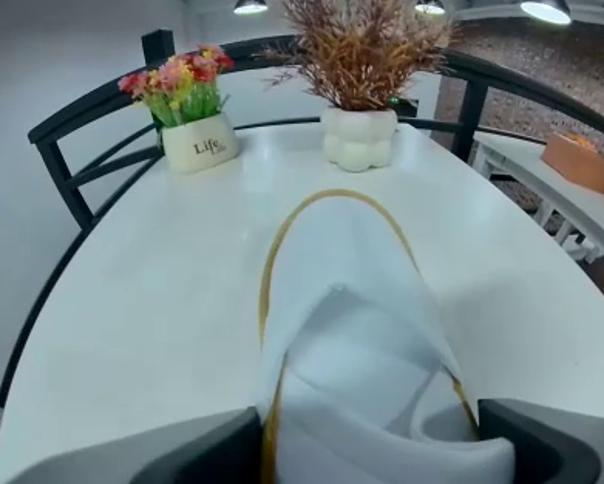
Camera-to-pixel (227, 265) range in centimetres? 21.9
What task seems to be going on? The gripper seems to be handling or folding a white cloth with a gold-brown edge on the table.
Let me know the depth of the small flower pot at (190, 112). Measure in centimetres. 39.1
How far is pixel (482, 289) from where the picture was taken in centimetres? 15.2
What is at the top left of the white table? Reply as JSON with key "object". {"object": "white pot of colorful flowers"}
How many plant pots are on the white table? There are two plant pots on the white table.
